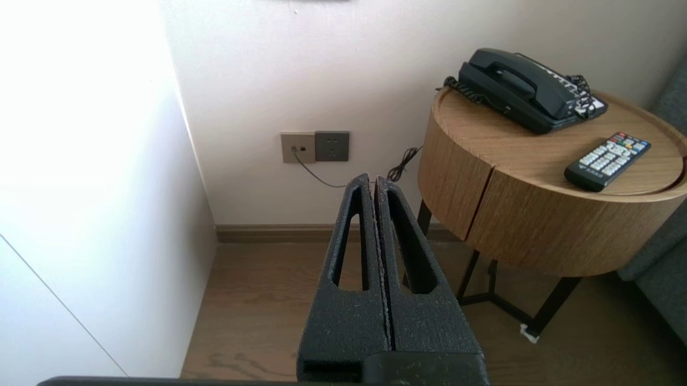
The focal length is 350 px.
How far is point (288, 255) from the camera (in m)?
1.123
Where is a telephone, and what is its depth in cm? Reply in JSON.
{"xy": [545, 99], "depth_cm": 56.0}
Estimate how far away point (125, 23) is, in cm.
60.0
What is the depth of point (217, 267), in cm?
108.0
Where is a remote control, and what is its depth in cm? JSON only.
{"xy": [592, 172], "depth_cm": 46.1}
